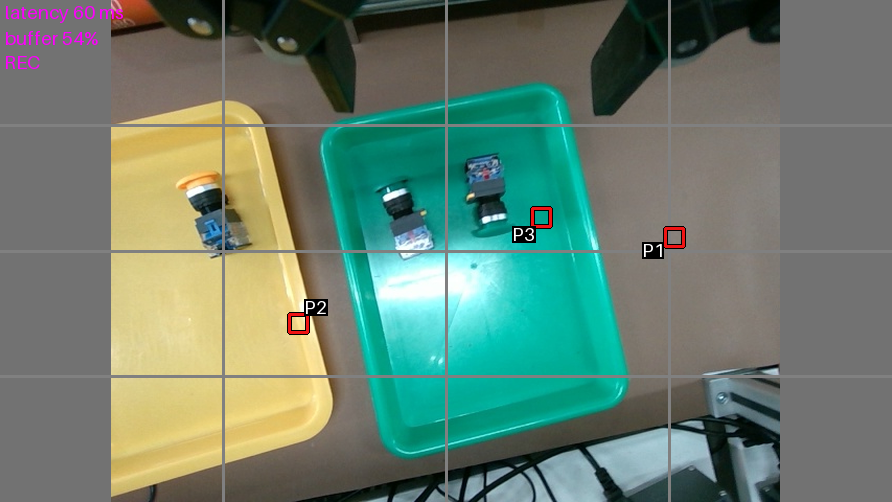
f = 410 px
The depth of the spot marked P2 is 38.2 centimeters.
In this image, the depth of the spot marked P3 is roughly 42.9 centimeters.
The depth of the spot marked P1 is 43.7 centimeters.
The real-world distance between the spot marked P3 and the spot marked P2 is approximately 26.6 centimeters.
